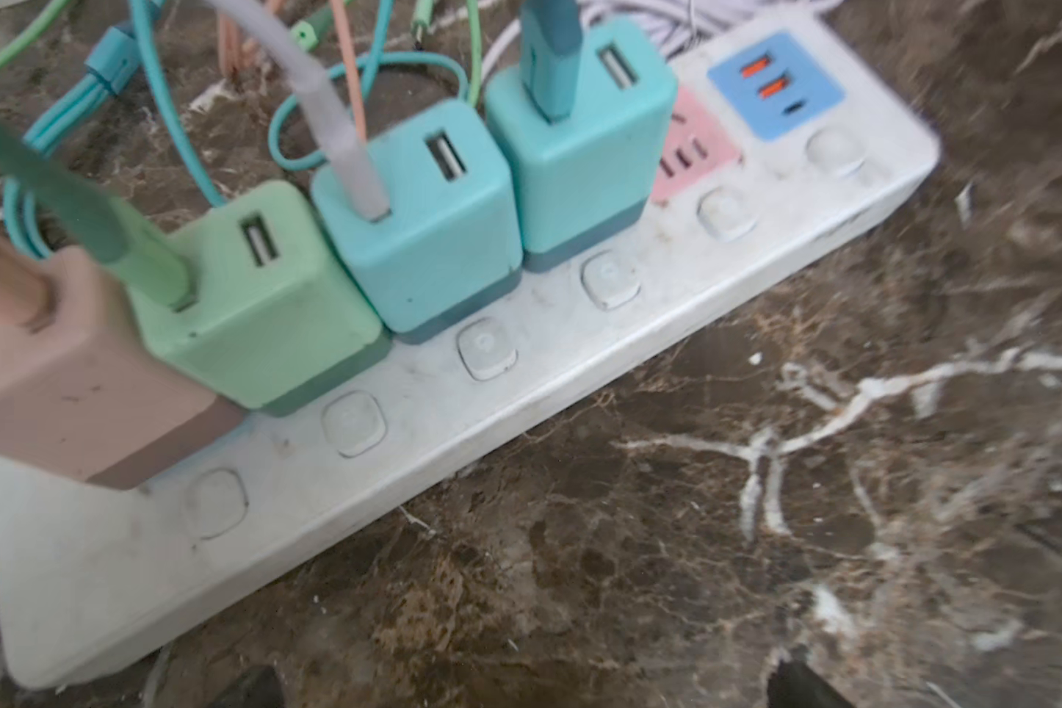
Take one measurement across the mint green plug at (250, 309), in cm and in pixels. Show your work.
Actual span ≈ 3.9 cm
Opposite edges: (165, 361), (336, 258)
Span in the image = √((336 - 165)² + (361 - 258)²) = 200 px
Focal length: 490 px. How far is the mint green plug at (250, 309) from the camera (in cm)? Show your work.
Depth = focal length · actual span / span in the image = 490 · 3.9 / 200 = 9.6 cm
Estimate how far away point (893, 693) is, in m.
0.14
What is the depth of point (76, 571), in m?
0.13
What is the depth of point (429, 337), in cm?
14.1
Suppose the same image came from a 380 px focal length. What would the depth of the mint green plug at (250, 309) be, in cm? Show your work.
Depth = focal length · actual span / span in the image = 380 · 3.9 / 200 = 7.4 cm
